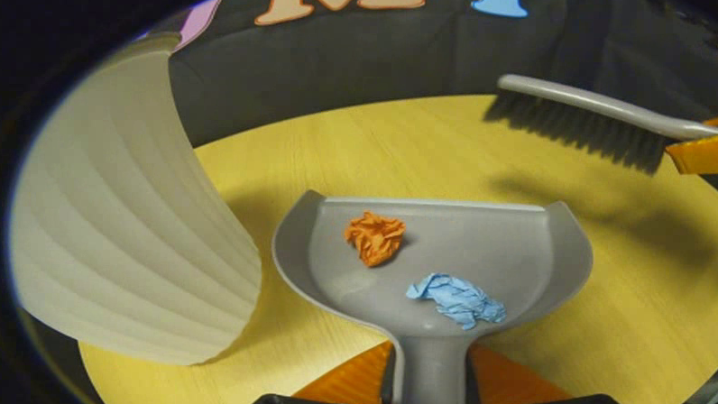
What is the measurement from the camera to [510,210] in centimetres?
21.5

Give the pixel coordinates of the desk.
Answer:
[670, 297]

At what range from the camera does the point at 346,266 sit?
0.203 metres

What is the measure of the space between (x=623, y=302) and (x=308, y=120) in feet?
1.872

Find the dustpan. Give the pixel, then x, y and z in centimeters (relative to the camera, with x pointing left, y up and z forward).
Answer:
[436,257], at (-5.6, -4.6, 19.8)

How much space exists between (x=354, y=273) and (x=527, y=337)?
0.438 feet

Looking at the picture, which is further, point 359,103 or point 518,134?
point 359,103

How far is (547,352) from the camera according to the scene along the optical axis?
0.440ft

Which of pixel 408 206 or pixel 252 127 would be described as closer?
pixel 408 206

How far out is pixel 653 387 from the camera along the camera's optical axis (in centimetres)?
7.4

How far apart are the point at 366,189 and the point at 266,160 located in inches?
7.55

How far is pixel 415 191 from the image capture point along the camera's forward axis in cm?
30.4

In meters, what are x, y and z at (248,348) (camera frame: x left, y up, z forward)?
(0.092, -0.117, 0.179)

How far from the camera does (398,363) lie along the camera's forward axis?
99mm

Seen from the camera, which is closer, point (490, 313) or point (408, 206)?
point (490, 313)

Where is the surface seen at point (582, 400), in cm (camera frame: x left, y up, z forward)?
(-6.3, -6.7, 4.5)

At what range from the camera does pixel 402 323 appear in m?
0.160

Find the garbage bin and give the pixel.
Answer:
(129, 225)

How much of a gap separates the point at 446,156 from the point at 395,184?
9.4 centimetres

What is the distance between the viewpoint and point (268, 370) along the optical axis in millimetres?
162
